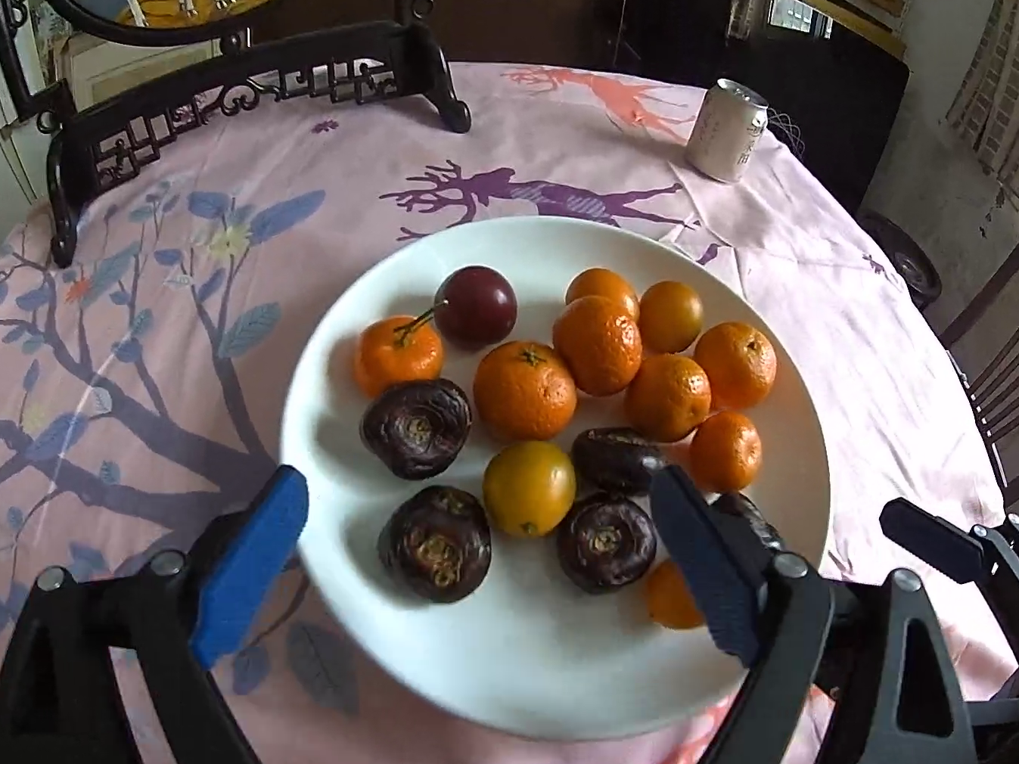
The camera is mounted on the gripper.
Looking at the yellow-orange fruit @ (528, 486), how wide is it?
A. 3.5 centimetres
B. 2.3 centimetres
A
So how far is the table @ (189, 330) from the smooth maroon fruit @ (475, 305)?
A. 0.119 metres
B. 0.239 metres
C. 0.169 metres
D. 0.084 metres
C
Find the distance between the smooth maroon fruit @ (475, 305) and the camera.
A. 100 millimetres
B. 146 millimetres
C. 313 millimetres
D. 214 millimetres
D
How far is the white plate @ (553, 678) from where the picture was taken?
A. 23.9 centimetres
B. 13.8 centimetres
B
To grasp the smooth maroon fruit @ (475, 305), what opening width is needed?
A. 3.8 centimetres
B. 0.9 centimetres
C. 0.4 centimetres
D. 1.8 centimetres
A
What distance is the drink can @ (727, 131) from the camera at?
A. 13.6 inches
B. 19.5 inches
A
